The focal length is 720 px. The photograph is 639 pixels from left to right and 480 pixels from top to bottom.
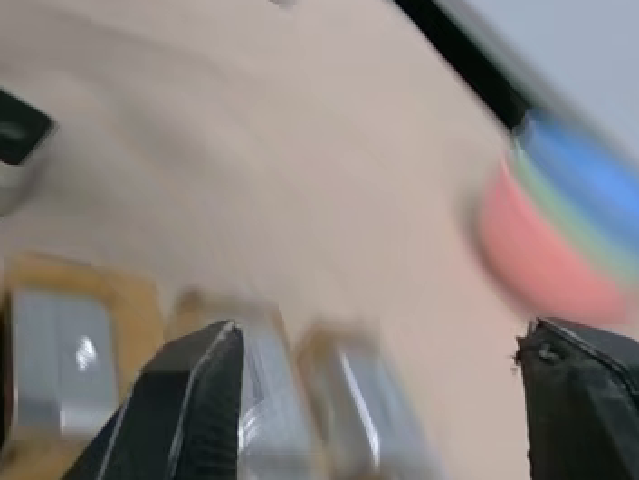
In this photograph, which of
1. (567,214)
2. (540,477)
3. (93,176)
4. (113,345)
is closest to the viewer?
(540,477)

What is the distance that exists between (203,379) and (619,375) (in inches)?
1.78

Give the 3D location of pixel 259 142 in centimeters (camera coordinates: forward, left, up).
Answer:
(40.9, 3.4, 5.5)

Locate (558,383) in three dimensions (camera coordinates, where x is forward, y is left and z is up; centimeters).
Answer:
(8.2, -2.8, -1.7)

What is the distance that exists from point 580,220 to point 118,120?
0.827 ft

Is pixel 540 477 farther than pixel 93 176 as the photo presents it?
No

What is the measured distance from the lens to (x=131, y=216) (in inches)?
11.22

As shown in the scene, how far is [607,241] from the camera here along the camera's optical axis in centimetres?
39.7

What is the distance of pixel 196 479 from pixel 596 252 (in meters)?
0.37

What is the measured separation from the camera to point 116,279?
0.18 m

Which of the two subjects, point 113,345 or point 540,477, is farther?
point 113,345

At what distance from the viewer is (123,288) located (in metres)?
0.18

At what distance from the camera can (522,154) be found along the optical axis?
43.2 cm

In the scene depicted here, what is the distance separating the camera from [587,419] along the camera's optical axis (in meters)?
0.07

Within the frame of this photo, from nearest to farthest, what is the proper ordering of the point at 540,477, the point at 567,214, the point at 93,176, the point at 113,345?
the point at 540,477 → the point at 113,345 → the point at 93,176 → the point at 567,214

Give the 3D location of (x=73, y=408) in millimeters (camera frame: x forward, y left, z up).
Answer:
(139, 49, -34)

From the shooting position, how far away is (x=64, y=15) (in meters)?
0.37

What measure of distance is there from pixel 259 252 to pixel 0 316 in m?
0.18

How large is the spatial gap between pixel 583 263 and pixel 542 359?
333 millimetres

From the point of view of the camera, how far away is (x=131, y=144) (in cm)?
32.4

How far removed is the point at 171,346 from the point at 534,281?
362 millimetres

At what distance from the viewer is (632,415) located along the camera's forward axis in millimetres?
70
